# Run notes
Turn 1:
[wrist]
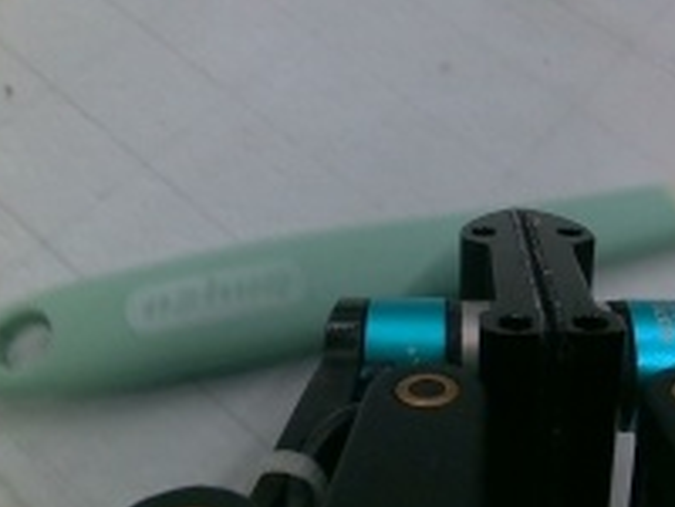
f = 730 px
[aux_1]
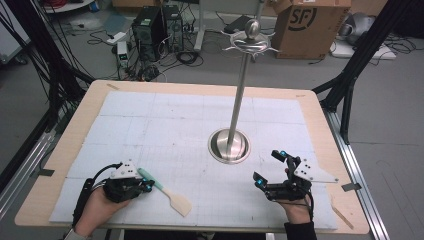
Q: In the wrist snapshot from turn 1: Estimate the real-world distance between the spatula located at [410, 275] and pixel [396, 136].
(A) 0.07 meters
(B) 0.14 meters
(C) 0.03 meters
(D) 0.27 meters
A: C
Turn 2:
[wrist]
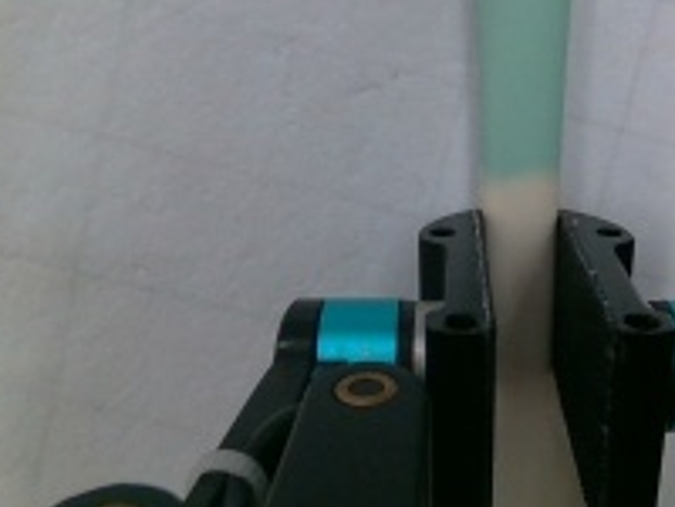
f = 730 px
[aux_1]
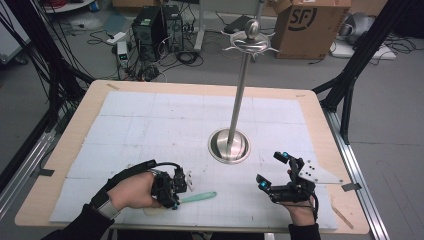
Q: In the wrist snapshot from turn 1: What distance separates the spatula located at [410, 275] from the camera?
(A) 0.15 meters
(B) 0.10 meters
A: B
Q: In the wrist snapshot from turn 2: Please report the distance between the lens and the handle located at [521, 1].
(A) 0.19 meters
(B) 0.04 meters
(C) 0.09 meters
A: C
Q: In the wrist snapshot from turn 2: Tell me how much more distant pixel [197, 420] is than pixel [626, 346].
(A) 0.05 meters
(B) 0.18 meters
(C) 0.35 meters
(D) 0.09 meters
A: A
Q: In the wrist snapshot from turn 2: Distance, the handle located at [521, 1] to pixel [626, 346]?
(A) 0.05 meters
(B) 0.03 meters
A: A
